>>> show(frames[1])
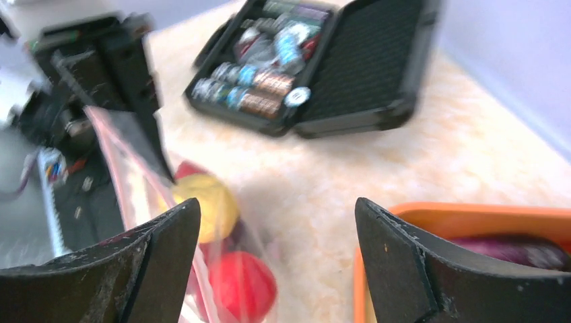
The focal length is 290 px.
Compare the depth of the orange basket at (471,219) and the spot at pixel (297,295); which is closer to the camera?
the orange basket at (471,219)
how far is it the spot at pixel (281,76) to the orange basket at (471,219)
37.7 centimeters
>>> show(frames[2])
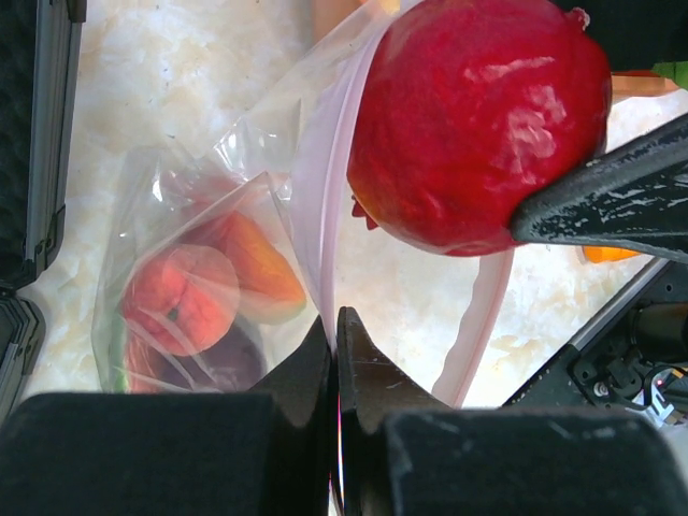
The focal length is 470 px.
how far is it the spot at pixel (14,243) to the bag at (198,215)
12.2 centimeters
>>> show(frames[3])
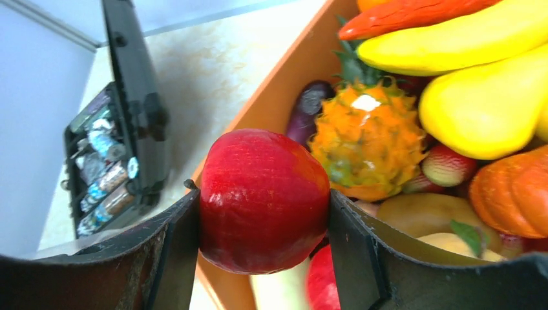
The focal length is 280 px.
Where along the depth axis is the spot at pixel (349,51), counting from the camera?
27.5 centimeters
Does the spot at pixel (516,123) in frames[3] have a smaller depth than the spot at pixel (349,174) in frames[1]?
yes
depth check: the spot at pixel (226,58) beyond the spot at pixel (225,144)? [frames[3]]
yes
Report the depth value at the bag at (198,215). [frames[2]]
36.1 centimeters
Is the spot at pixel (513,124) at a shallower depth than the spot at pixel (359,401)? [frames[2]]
no
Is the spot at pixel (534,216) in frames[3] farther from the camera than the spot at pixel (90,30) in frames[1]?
no
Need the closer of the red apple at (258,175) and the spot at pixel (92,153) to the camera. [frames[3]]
the red apple at (258,175)
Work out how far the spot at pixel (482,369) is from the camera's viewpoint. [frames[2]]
43.1 centimeters
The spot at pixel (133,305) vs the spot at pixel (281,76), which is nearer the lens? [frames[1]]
the spot at pixel (133,305)
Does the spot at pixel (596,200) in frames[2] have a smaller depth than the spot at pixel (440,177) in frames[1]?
yes
